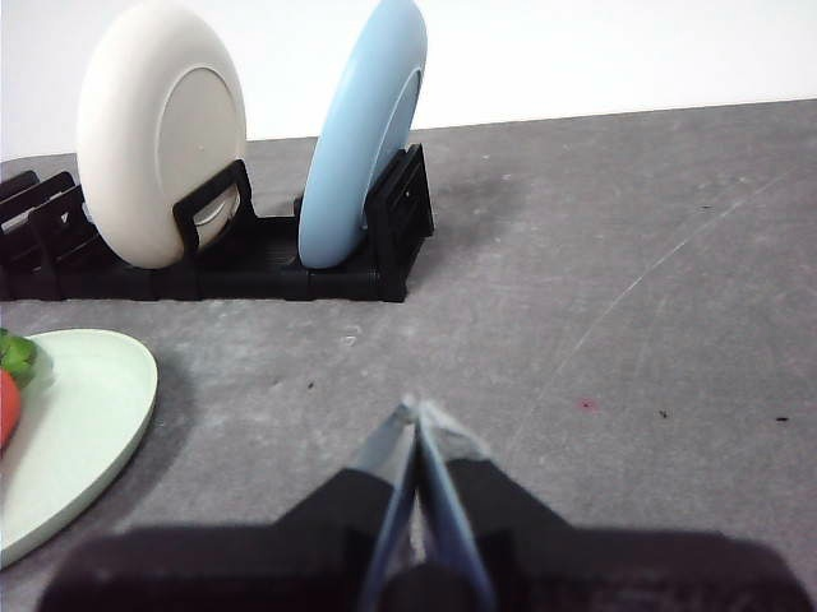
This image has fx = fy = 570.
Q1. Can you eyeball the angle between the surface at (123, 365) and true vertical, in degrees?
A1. 51

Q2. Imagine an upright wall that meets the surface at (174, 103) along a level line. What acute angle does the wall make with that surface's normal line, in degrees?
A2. 70

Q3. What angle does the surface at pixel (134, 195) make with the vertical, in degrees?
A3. 21

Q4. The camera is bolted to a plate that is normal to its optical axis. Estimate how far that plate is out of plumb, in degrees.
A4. 33

